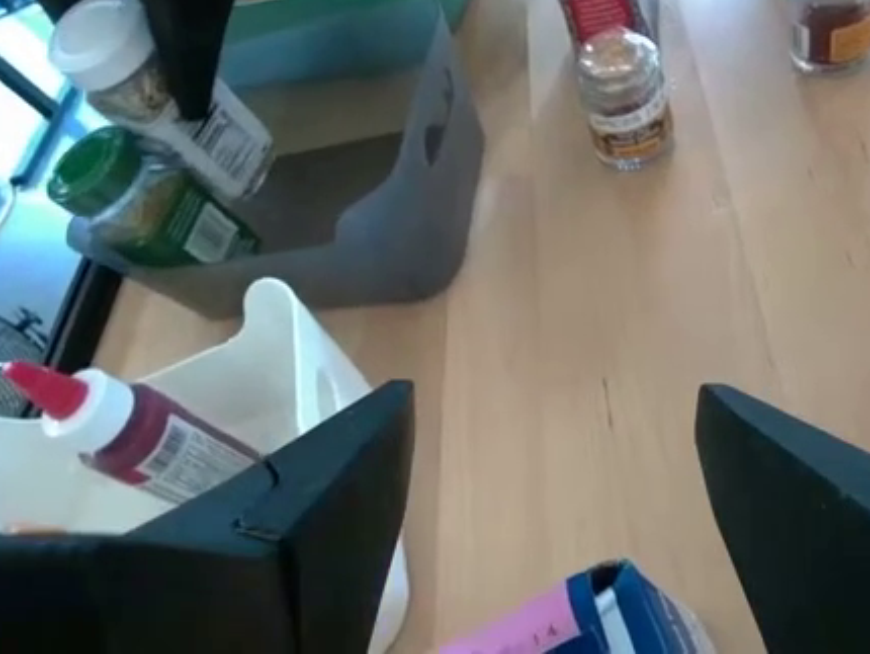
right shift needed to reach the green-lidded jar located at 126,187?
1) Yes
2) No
2
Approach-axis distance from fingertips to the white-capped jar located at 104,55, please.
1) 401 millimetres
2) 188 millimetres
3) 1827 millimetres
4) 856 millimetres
2
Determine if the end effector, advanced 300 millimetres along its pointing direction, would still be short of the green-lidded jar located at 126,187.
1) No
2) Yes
1
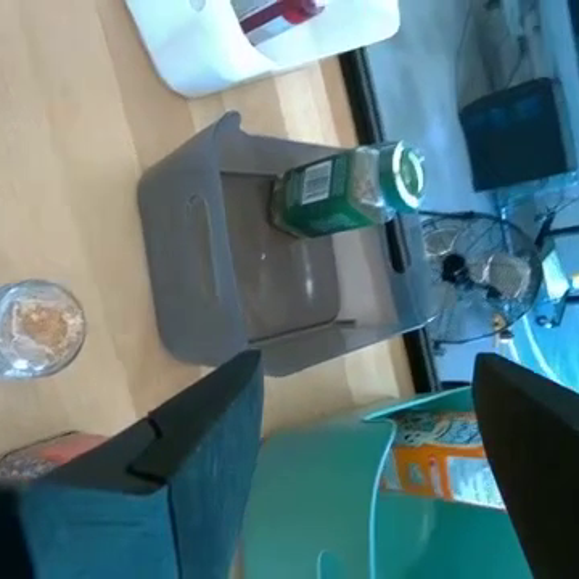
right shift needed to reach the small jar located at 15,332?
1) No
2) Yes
1
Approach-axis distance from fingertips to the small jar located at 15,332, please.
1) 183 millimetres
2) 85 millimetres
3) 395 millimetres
2
